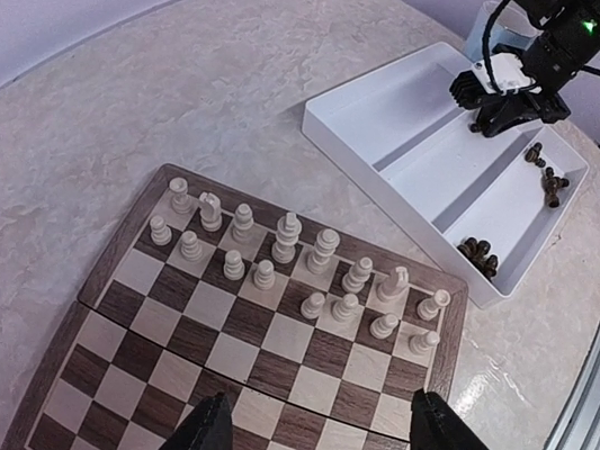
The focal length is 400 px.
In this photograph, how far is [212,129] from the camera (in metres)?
0.40

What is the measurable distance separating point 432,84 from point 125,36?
418 mm

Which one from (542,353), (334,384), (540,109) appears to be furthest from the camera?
(540,109)

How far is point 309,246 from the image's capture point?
12.47 inches

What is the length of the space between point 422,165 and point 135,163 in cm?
29.4

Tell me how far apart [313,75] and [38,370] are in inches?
16.53

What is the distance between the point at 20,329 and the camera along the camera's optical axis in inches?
10.57

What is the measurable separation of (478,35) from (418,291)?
364 millimetres

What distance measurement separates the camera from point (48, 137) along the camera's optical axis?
1.198 feet

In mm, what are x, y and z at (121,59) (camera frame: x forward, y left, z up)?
(438, 228, 207)

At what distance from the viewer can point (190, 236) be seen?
27.8 cm

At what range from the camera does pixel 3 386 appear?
243mm

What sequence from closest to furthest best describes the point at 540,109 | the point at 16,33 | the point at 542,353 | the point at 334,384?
the point at 334,384
the point at 542,353
the point at 540,109
the point at 16,33

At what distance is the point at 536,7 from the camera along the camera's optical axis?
0.972 feet

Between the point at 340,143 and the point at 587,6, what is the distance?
284mm

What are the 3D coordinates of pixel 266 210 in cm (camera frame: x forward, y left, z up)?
(32.8, 2.8, 1.2)

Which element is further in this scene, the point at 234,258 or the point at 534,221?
the point at 534,221

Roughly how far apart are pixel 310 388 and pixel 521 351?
0.21 metres

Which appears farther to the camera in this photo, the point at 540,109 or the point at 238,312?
the point at 540,109

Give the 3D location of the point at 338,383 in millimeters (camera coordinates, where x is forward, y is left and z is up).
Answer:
(264, -26, -111)

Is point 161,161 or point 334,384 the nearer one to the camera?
point 334,384

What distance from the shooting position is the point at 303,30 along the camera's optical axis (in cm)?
51.0

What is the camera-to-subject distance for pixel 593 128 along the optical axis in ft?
1.82
